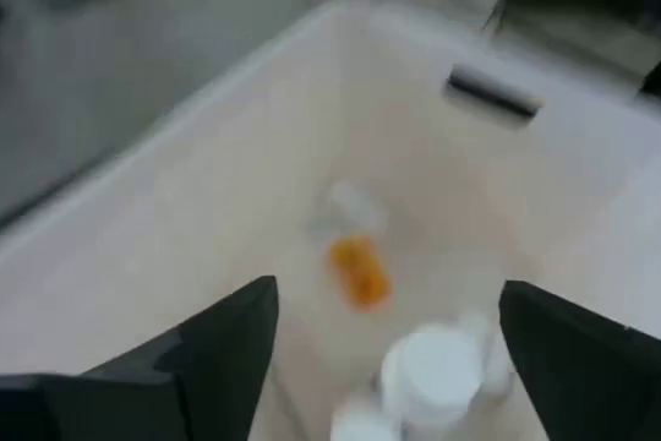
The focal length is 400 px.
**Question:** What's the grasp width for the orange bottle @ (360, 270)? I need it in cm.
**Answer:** 4.6 cm

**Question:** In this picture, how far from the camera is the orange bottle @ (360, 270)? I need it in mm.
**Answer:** 395 mm

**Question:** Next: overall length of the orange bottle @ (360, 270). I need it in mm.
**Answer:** 81 mm

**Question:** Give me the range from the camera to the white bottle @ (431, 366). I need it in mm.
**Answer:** 237 mm

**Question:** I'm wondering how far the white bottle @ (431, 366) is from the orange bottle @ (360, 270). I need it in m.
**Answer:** 0.168 m

